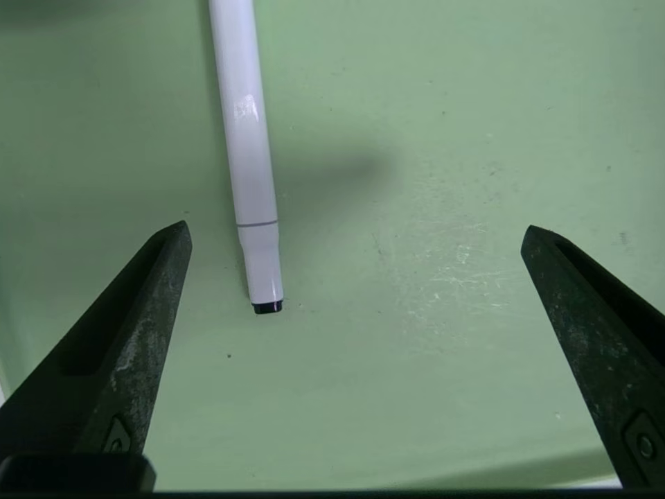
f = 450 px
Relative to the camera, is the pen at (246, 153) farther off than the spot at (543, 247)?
Yes.
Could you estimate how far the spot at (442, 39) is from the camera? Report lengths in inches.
Approx. 7.0in.
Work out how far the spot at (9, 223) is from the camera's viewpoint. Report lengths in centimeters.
Approx. 17.3cm.
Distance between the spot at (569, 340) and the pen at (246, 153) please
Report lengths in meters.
Approx. 0.120m.
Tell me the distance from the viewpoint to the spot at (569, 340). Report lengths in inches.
Approx. 4.0in.
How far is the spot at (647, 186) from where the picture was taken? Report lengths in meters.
Approx. 0.201m.
